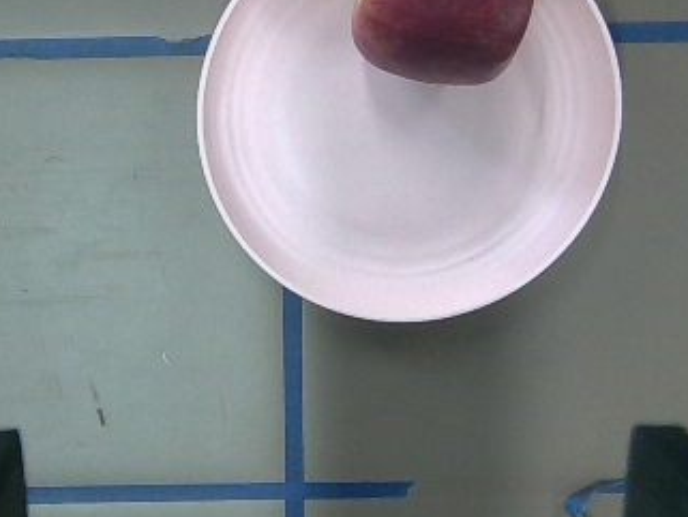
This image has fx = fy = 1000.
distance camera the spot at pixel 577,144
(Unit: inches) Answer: approx. 19.3 inches
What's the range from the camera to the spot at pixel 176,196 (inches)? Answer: approx. 19.7 inches
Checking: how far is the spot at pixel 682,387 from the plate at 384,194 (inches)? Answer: approx. 7.5 inches
